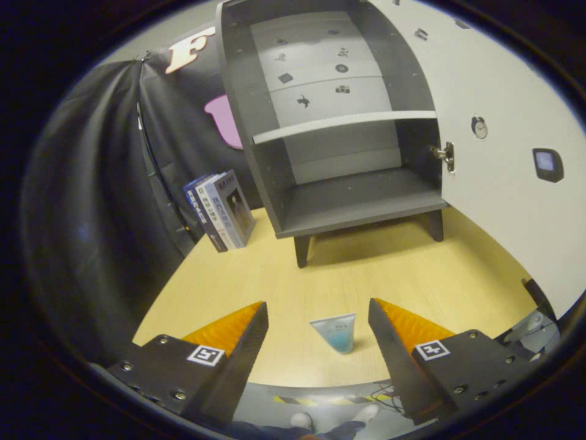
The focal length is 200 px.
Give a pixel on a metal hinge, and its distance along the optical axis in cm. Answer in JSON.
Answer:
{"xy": [446, 156], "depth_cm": 25.6}

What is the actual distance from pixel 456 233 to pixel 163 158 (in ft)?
3.71

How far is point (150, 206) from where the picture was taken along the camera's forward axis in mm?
771

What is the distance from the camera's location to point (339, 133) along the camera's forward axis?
537 mm

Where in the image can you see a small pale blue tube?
(337, 332)

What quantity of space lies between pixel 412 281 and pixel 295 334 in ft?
0.83

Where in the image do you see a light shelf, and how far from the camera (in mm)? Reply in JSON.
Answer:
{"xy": [343, 119], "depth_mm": 278}

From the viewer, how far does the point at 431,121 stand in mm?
272

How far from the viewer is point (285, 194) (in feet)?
1.56

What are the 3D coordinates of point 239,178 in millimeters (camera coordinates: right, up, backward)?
(-225, 196, -801)

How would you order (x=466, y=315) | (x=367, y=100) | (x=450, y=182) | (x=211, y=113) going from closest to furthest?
(x=466, y=315) < (x=450, y=182) < (x=367, y=100) < (x=211, y=113)

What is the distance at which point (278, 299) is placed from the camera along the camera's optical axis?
1.312 ft

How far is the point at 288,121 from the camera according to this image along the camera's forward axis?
20.83 inches

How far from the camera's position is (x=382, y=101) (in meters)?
0.46

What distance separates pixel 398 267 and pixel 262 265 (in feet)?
1.14

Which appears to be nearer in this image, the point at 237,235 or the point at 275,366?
the point at 275,366

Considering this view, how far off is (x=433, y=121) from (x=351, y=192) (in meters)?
0.28

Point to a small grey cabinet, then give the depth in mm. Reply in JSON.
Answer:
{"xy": [343, 201], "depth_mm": 446}

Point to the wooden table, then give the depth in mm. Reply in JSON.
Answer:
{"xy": [350, 274], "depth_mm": 397}

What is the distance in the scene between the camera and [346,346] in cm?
21.5

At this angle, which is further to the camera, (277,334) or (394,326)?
(277,334)

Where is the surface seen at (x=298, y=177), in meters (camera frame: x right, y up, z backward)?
(0.016, 0.154, -0.621)
